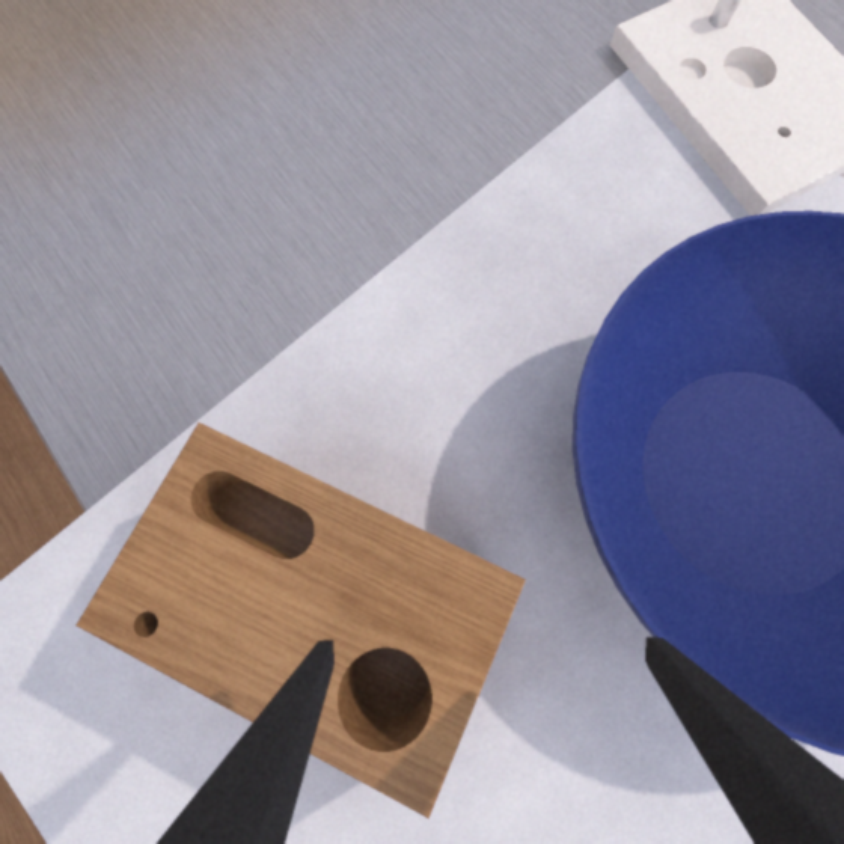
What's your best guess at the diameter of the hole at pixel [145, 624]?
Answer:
7 mm
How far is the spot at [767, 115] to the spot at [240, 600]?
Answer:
308 mm
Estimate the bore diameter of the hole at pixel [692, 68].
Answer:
14 mm
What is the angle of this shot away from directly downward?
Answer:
15 degrees
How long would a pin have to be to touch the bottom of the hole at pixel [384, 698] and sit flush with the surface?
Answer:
32 mm
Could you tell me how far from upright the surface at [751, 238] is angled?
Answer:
16 degrees
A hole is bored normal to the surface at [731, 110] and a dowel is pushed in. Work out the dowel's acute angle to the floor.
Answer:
90 degrees
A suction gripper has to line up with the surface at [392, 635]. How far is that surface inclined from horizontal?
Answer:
0 degrees
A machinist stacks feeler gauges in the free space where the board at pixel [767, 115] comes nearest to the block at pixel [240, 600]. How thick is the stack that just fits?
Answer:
204 mm
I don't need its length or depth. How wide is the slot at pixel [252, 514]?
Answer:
15 mm
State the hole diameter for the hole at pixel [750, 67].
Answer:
26 mm
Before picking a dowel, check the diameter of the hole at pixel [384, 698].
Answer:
25 mm
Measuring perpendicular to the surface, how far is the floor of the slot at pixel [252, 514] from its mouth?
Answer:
21 mm
